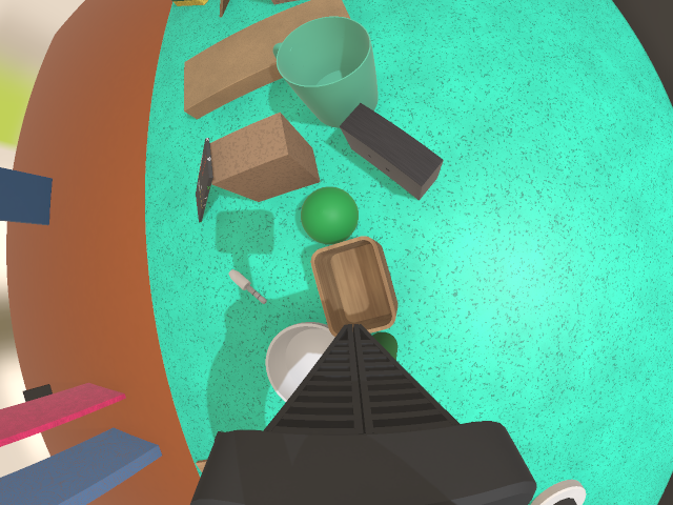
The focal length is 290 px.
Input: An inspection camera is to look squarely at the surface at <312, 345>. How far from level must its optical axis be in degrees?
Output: 90 degrees
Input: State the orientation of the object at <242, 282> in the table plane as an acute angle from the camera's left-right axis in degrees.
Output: 36 degrees
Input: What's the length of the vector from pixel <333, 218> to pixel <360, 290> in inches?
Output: 3 in
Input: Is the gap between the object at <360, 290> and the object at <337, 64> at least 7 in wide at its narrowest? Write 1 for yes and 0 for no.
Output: 0
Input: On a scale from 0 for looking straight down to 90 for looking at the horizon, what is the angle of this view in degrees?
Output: 14 degrees
